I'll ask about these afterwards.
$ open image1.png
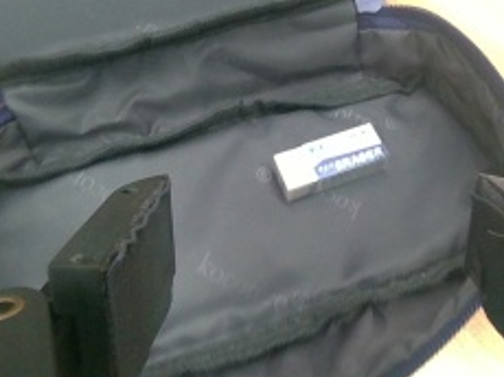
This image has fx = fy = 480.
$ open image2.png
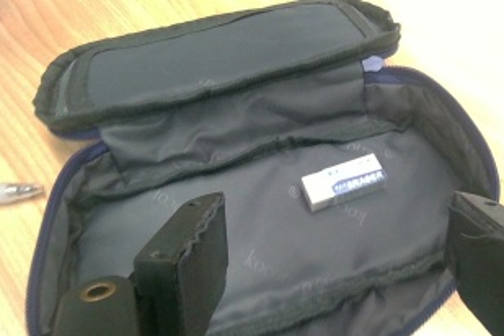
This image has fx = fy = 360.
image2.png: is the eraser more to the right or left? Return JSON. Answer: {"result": "right"}
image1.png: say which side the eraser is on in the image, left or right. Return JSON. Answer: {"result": "right"}
